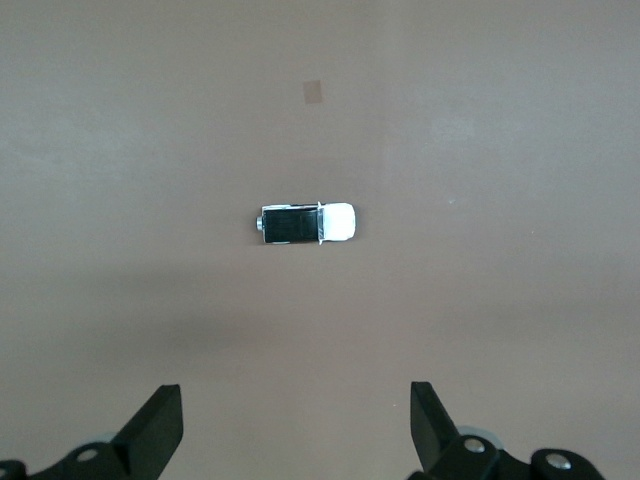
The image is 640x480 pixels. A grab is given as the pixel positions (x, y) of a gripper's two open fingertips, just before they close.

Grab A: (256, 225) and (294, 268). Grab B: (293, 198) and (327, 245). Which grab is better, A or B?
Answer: B

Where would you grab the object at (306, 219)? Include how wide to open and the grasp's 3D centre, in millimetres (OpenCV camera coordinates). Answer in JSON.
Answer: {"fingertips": [[305, 197], [306, 246]], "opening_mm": 67, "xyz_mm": [-23, -30, 536]}

